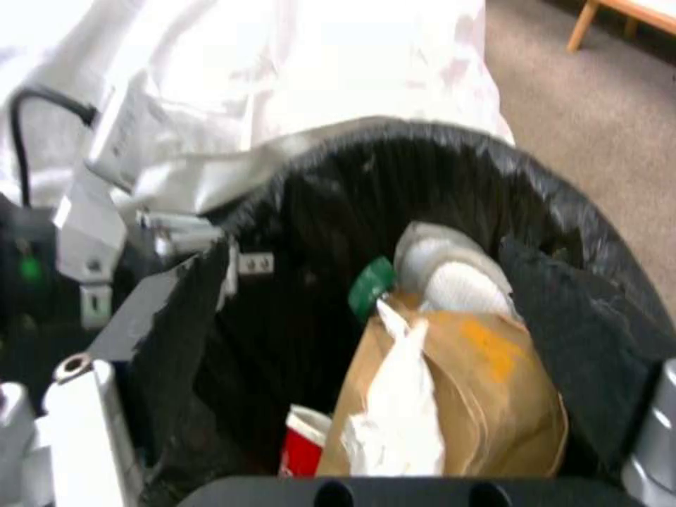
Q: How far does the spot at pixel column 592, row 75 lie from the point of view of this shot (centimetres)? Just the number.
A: 99.8
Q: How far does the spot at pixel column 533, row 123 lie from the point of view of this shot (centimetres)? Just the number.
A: 92.0
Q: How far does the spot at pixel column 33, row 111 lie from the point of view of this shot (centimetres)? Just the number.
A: 26.5
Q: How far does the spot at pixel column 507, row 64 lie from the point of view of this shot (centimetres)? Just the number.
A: 110.8
